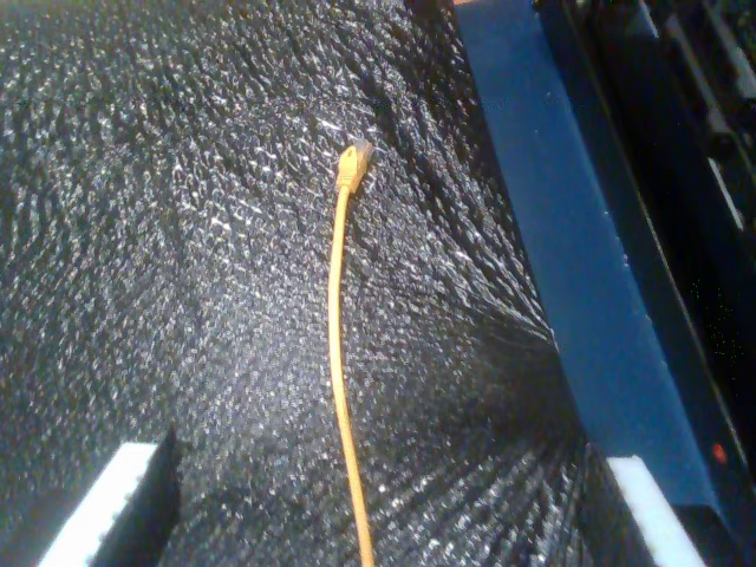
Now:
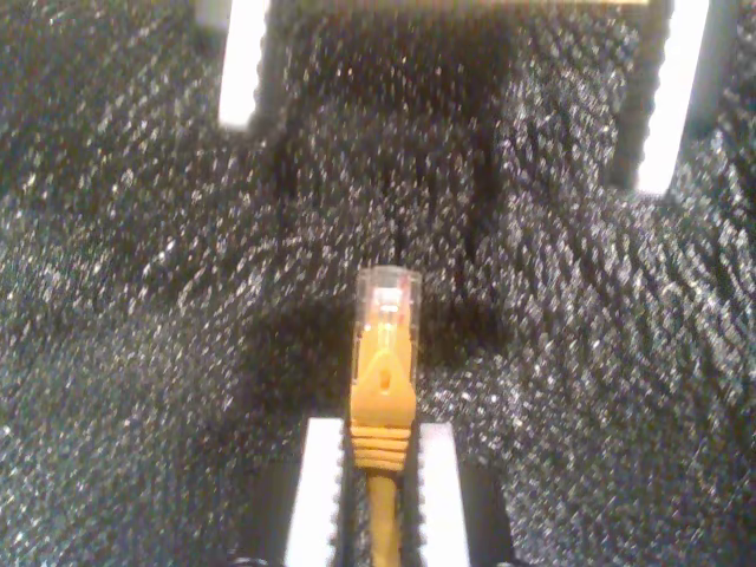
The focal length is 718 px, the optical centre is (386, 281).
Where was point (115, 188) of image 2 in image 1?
out of view
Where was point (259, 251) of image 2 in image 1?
out of view
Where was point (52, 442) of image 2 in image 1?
out of view
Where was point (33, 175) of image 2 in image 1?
out of view
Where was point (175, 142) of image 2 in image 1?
out of view
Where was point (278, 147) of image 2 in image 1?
out of view
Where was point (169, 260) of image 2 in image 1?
out of view
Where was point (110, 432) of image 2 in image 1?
out of view
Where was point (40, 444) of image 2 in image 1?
out of view
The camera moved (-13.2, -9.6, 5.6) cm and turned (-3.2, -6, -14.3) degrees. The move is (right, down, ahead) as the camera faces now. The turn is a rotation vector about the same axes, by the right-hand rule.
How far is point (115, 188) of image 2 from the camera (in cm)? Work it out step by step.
Same point in image 1: out of view, so can't triangulate
Depth by eye ≈ 38.9 cm
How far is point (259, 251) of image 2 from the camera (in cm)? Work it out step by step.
Same point in image 1: out of view, so can't triangulate
Depth by eye ≈ 38.4 cm
